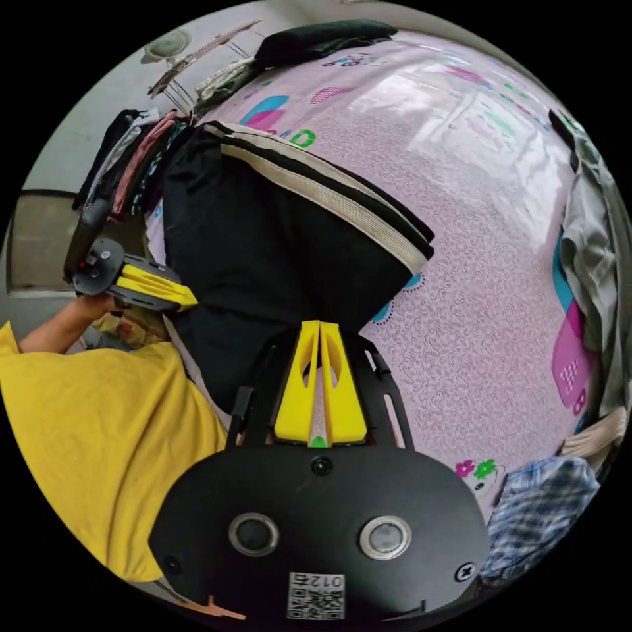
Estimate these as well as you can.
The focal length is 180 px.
Guess how far the spot at <288, 278> is from the lens. [centimetres] Just the number. 18.0
Find the depth of the spot at <414, 291>. [centimetres] Just the number. 14.5
Could you estimate how far the spot at <477, 283> is from the camera in centimetres? Just the number. 12.4
What's the depth to the spot at <222, 243> in centimetres? Just the number. 20.6
The spot at <410, 395> is how far from the camera in centimetres? Just the number. 14.8
Say how far the spot at <414, 291> is from the spot at <272, 376>. [centimetres] Just the number. 13.4
